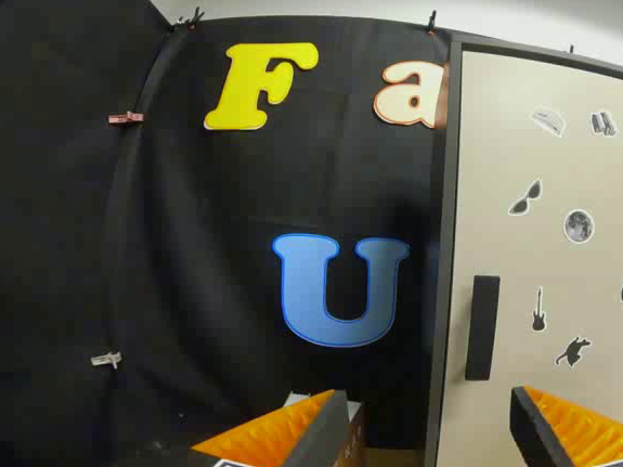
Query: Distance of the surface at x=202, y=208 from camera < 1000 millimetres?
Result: yes
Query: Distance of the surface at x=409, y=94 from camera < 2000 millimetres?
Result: yes
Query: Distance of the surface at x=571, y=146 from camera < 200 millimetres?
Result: no
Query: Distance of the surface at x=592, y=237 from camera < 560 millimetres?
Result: yes
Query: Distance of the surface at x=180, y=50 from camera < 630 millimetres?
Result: no
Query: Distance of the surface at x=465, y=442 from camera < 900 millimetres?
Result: yes
